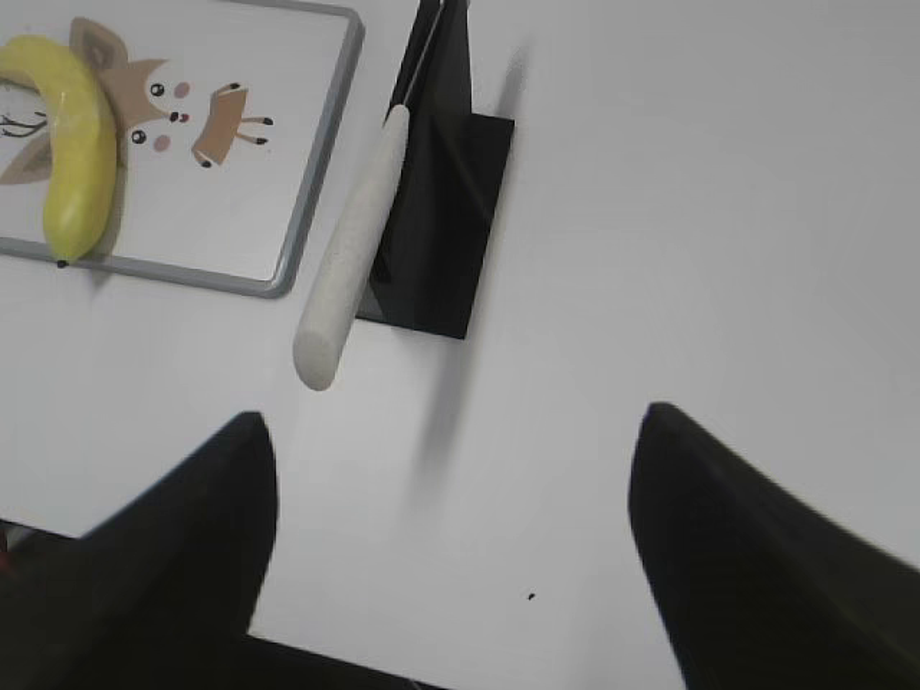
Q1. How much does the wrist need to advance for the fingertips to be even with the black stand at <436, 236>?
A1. 29.6 cm.

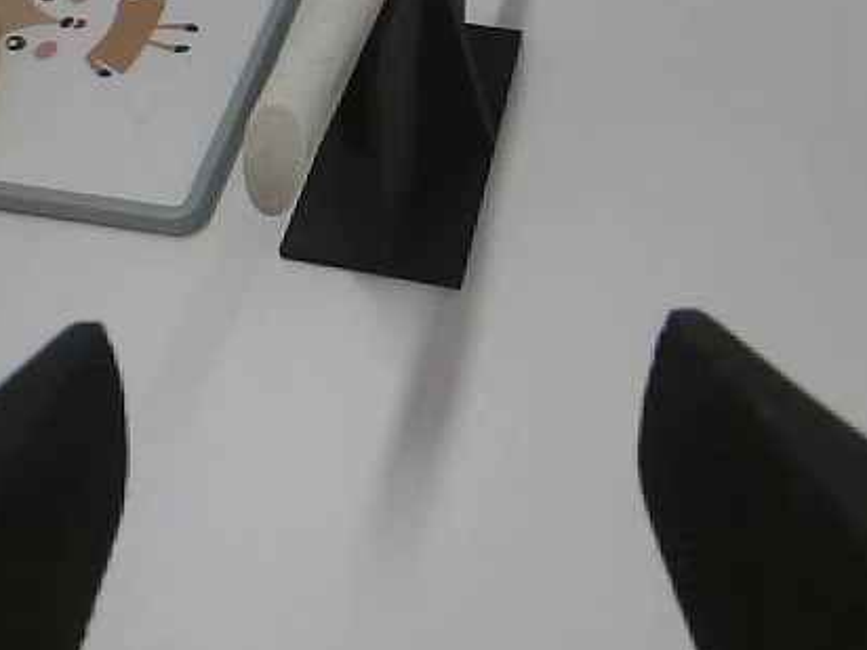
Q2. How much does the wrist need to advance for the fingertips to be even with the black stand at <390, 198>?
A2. 25.6 cm.

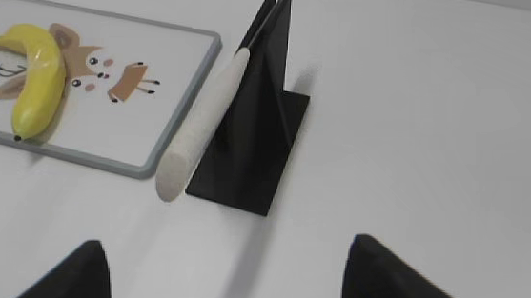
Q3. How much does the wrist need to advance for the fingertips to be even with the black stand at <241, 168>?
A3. 26.5 cm.

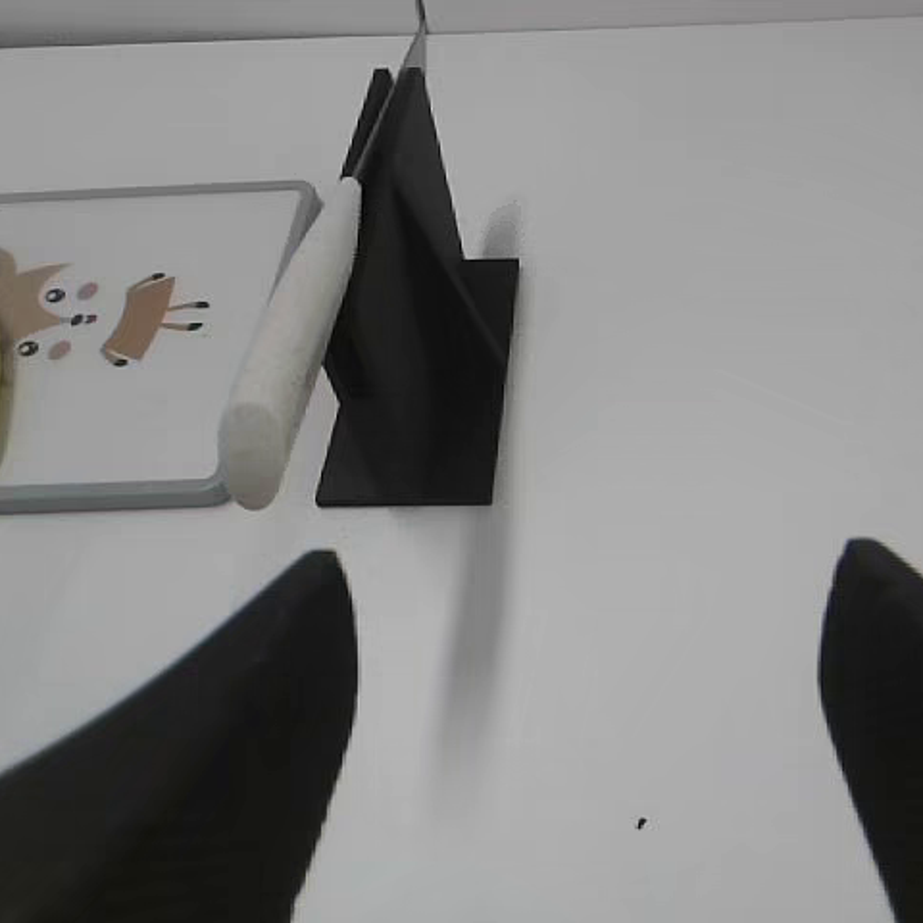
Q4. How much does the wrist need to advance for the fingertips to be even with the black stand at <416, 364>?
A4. 27.7 cm.

